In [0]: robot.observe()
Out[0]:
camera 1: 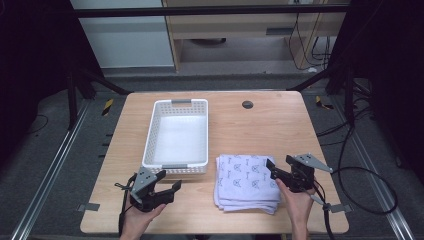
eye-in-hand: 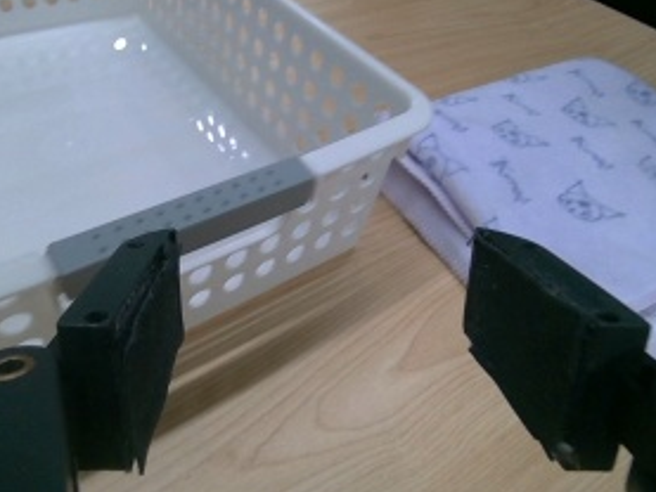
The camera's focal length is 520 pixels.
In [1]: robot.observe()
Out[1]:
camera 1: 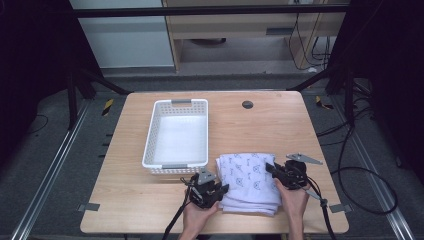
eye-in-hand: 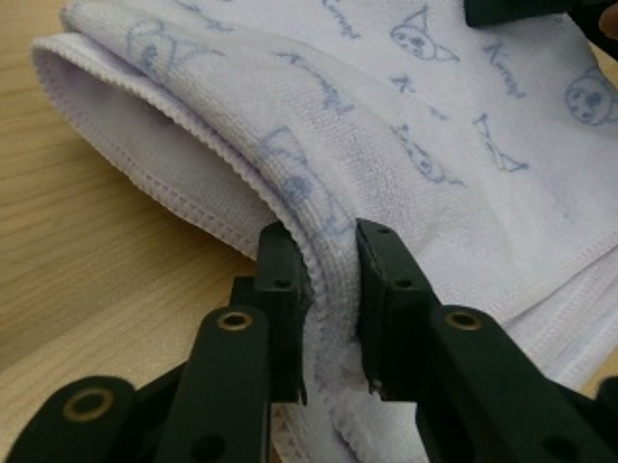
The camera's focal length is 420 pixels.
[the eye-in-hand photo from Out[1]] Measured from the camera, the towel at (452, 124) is 16.2 centimetres away.
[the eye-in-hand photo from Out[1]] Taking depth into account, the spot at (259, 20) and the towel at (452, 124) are 8.1 centimetres apart.
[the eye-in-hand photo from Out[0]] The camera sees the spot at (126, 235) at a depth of 12.0 centimetres.
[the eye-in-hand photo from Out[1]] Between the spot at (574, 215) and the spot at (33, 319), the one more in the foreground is the spot at (33, 319).
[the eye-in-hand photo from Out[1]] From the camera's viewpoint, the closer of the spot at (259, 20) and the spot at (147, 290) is the spot at (147, 290).
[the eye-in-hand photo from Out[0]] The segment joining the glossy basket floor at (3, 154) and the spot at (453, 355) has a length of 24.1 centimetres.
